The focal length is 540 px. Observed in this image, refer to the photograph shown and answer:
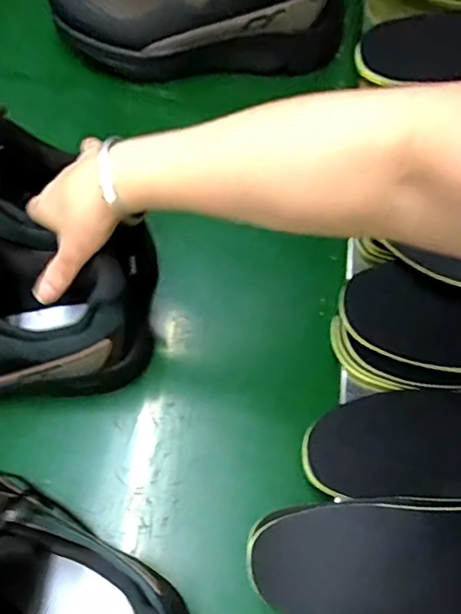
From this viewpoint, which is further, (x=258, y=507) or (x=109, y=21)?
(x=109, y=21)

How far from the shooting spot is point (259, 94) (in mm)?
708

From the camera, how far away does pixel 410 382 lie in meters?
0.466

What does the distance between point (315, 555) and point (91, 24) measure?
59.1 centimetres

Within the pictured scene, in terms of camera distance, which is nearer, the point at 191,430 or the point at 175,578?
the point at 175,578

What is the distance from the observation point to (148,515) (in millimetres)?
436

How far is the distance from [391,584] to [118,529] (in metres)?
0.225

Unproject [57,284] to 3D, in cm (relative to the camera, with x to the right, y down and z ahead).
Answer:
(-13.4, -1.1, 42.0)

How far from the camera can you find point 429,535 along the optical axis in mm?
380

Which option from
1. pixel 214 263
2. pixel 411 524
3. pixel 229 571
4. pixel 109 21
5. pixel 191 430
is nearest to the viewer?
pixel 411 524

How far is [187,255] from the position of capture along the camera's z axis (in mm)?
529

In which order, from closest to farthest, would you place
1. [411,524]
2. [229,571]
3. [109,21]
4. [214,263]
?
[411,524] < [229,571] < [214,263] < [109,21]

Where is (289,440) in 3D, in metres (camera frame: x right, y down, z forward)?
(0.054, 0.131, 0.493)

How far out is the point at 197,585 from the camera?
42.1 cm

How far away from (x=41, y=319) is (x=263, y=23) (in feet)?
1.277

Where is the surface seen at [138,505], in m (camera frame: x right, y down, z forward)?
(-0.081, 0.176, 0.439)

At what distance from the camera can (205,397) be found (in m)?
0.501

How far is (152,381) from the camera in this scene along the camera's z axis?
49.8 cm

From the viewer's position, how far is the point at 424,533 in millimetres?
380

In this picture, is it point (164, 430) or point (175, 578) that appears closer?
point (175, 578)

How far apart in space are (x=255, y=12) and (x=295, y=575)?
553 millimetres

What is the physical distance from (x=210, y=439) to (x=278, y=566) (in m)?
0.136

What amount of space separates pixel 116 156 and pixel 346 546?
318 mm
